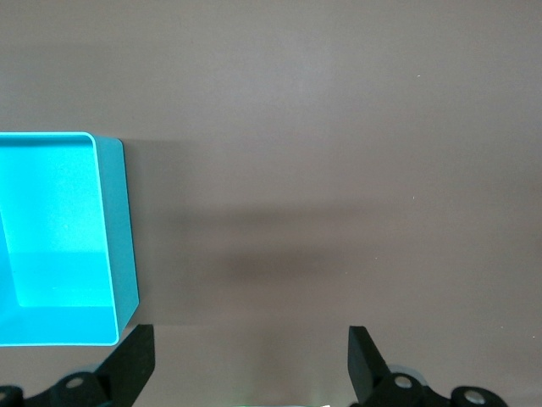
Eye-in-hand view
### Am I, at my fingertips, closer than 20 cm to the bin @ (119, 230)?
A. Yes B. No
B

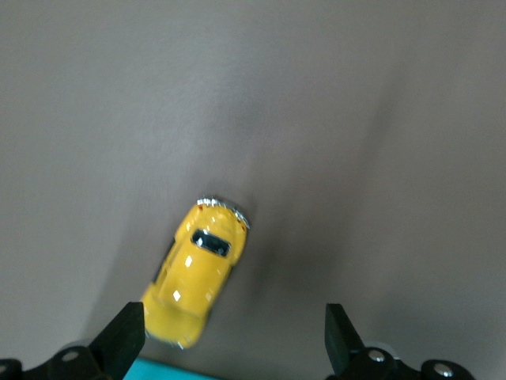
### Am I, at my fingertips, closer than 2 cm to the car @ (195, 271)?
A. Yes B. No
B

